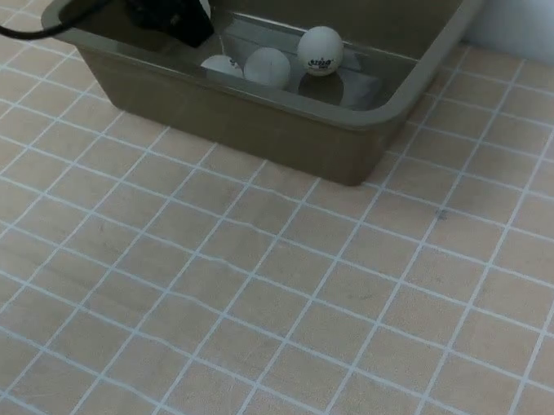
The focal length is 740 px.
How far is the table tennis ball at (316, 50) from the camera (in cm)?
61.1
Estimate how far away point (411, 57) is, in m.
0.65
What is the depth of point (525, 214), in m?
0.54
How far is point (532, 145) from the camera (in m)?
0.58
